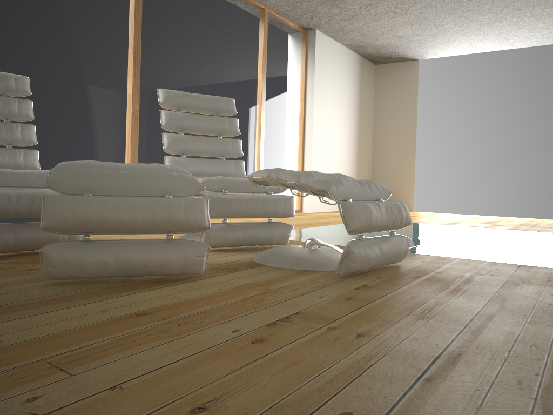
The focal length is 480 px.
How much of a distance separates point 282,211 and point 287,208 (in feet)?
0.11

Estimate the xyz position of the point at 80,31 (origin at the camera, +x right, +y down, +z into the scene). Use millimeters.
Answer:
(-1490, -1225, 3633)

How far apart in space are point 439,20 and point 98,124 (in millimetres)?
4324

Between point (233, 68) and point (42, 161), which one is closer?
point (42, 161)

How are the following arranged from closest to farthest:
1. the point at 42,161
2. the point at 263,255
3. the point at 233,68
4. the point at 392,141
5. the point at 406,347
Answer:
the point at 406,347, the point at 263,255, the point at 42,161, the point at 233,68, the point at 392,141

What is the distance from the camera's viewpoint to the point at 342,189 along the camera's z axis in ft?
6.53

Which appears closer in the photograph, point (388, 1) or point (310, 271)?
point (310, 271)

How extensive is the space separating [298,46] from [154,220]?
5.10 meters

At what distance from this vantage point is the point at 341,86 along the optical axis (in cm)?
705

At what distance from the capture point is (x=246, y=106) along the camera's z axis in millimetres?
5401

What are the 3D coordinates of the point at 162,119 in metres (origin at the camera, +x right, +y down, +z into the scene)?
(-0.73, -0.47, 3.07)

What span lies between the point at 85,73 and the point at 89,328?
9.85ft

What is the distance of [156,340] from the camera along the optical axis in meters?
1.08

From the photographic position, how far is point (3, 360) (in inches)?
36.7

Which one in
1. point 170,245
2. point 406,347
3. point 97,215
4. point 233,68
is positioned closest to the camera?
point 406,347

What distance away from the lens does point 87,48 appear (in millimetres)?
3692

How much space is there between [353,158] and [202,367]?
6.79 metres

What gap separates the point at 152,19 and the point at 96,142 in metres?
1.25

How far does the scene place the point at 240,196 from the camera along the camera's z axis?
2.56 meters

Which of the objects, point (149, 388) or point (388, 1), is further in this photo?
point (388, 1)

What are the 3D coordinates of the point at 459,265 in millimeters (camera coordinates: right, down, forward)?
(885, 348, 2317)

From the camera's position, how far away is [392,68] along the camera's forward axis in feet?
26.1

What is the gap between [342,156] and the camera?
7.18 metres
